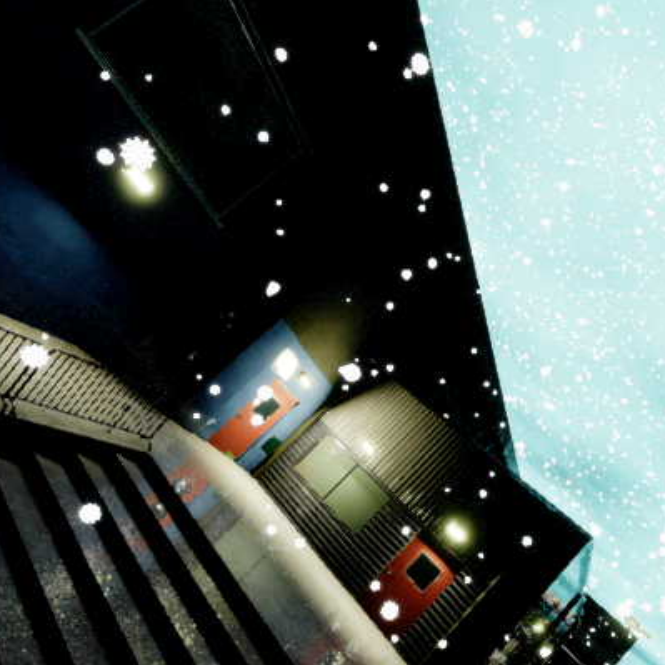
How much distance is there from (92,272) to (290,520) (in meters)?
8.12

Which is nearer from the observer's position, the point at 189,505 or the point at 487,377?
the point at 189,505

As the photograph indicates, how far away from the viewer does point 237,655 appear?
20.0 ft

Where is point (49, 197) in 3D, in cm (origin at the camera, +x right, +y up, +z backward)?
(-456, 214, -990)

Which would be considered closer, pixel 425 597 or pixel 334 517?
pixel 425 597

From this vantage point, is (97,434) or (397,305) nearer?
(97,434)

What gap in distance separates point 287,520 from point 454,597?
16.4 feet

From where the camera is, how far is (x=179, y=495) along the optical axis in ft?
27.4

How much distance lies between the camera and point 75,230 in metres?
10.4

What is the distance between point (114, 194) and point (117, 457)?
476 cm

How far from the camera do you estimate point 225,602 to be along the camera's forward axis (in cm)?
703

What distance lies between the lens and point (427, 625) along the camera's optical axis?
463 inches

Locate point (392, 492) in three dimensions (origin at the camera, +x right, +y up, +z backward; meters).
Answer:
(1.71, -4.43, -14.07)

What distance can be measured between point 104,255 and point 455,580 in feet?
34.0

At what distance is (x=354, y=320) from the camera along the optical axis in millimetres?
15421

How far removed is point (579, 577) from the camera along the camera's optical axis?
15.3 meters

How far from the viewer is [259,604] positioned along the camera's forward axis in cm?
708

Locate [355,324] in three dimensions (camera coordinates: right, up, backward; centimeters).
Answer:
(80, 14, -1553)

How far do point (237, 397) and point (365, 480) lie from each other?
4.20 meters

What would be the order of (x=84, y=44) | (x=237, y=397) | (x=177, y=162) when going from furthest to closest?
(x=237, y=397) > (x=177, y=162) > (x=84, y=44)

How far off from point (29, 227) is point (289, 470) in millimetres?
9009

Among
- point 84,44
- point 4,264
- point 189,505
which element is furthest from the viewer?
point 4,264

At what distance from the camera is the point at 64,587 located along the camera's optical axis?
613 centimetres
